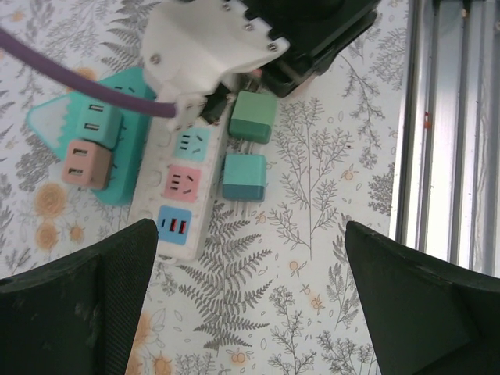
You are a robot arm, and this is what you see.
Question: To measure how far the aluminium rail at (437, 133) is from the gripper, holding the tape's zero end at the gripper, which way would the tape run as seen from the camera, left or right?
Answer: right

Question: A person faces the camera. To push the aluminium rail at (437, 133) toward the teal house-shaped socket block at (117, 144), which way should they slide it, their left or right?
Answer: right

Question: If you stood opposite the camera facing the lens, which side is the teal house-shaped socket block at (117, 144) on, right or left?
Answer: right

Question: If the camera image were accidentally flipped horizontally twice, which side of the gripper would the strip at (181, 187) be on, right or left?
Answer: left

